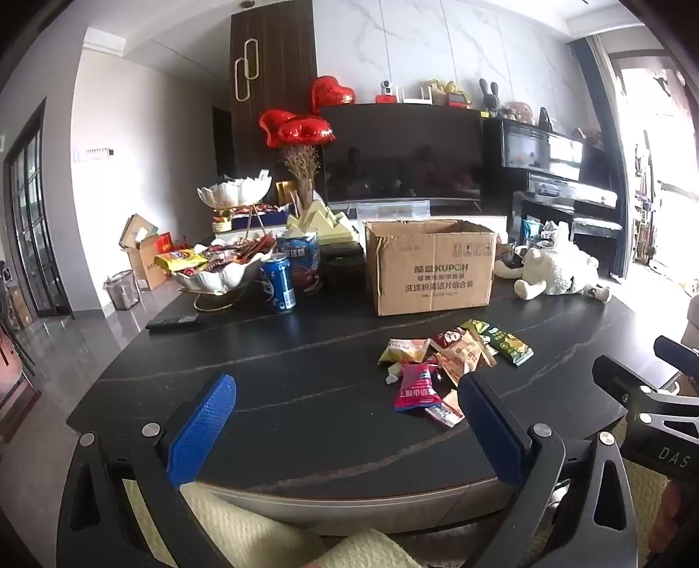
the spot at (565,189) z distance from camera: 1.3 metres.
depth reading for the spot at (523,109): 1.4 metres.
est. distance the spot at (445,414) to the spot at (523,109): 2.3 metres.
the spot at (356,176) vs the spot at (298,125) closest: The spot at (298,125).
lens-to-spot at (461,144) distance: 1.6 metres.
